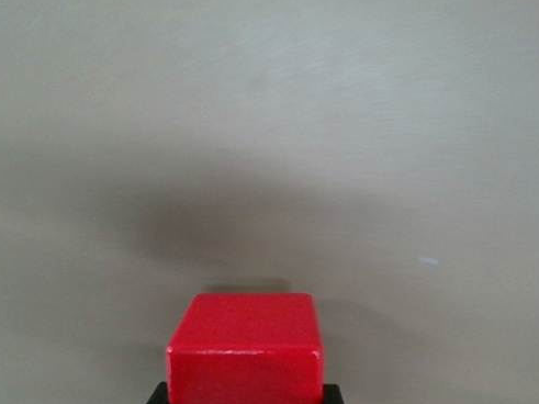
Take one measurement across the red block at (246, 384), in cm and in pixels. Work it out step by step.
True size ≈ 5.0 cm
Edges: (168, 384), (322, 384)
Size in pixels = 322 − 168 = 154 px
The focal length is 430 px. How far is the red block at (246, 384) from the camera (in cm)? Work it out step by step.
Distance from the camera = focal length × true size / size in pixels = 430 × 5.0 / 154 = 14.0 cm
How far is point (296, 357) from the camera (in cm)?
13.4
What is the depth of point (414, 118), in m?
0.182
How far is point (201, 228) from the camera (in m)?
0.194
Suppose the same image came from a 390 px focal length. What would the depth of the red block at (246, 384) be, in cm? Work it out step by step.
Distance from the camera = focal length × true size / size in pixels = 390 × 5.0 / 154 = 12.7 cm
